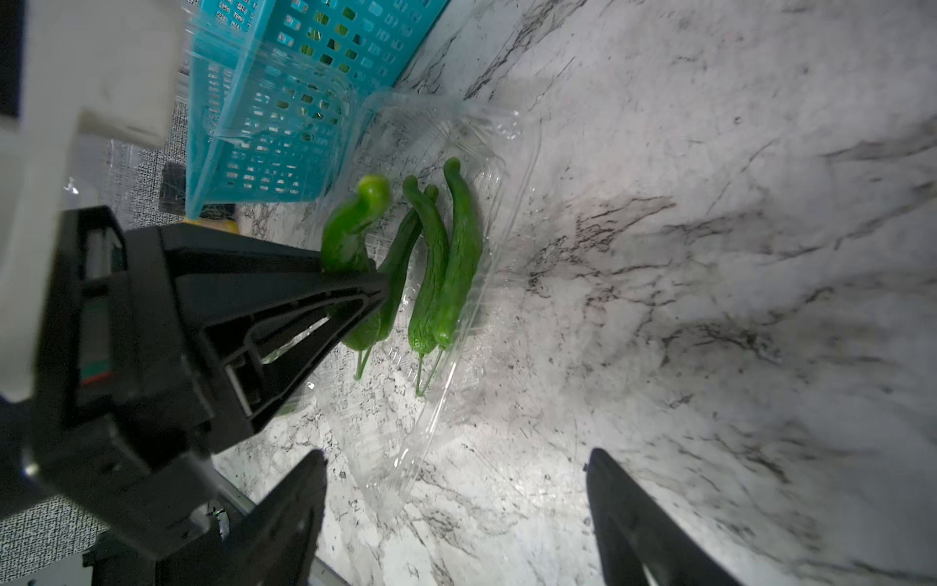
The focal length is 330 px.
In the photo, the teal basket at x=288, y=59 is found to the left of the gripper.
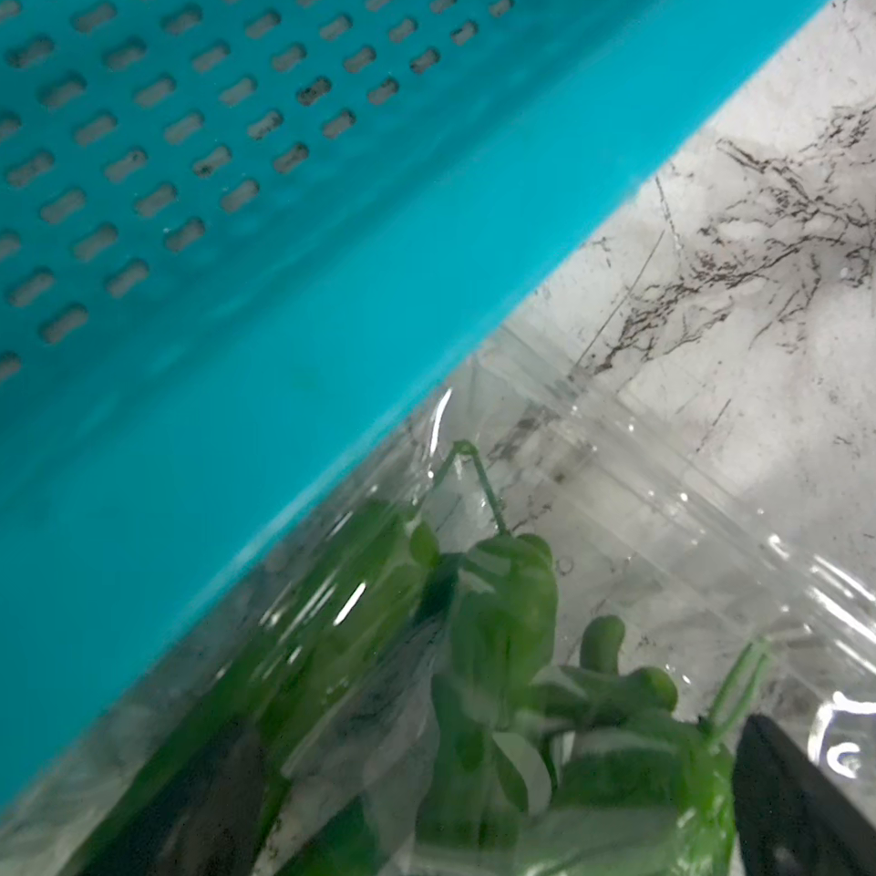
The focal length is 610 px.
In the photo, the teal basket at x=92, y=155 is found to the left of the gripper.
